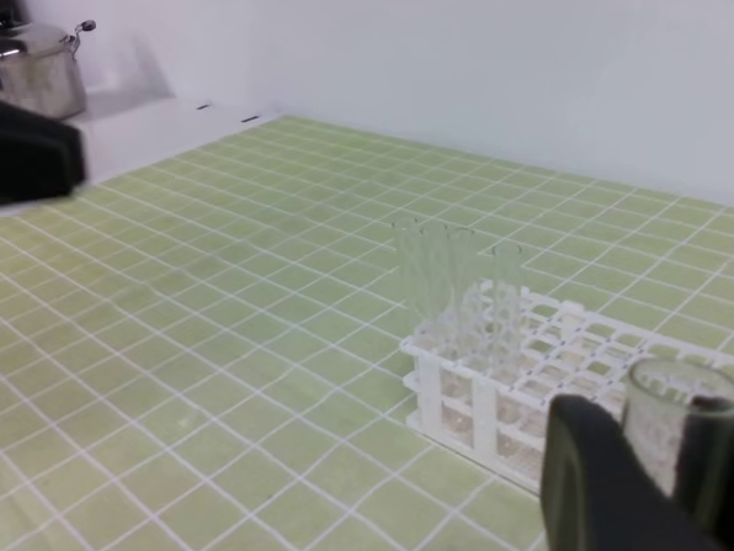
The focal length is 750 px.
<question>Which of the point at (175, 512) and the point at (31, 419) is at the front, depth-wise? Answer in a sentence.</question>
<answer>Between the point at (31, 419) and the point at (175, 512), the nearer to the camera turns out to be the point at (175, 512).</answer>
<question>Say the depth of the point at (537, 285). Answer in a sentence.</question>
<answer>The z-distance from the camera to the point at (537, 285) is 65 cm.</answer>
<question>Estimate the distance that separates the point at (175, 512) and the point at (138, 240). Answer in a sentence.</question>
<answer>The real-world distance between the point at (175, 512) and the point at (138, 240) is approximately 43 cm.</answer>
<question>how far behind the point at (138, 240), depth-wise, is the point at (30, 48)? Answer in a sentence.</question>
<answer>Measured from the camera, the point at (30, 48) sits behind the point at (138, 240) by 44 cm.</answer>
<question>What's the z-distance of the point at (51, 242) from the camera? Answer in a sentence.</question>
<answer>From where the picture was taken, the point at (51, 242) is about 83 cm away.</answer>
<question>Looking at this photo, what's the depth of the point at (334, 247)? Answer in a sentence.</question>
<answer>The distance from the camera to the point at (334, 247) is 76 cm.</answer>
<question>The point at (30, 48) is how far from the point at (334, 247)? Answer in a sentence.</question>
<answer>The segment joining the point at (334, 247) and the point at (30, 48) has a length of 80 cm.</answer>
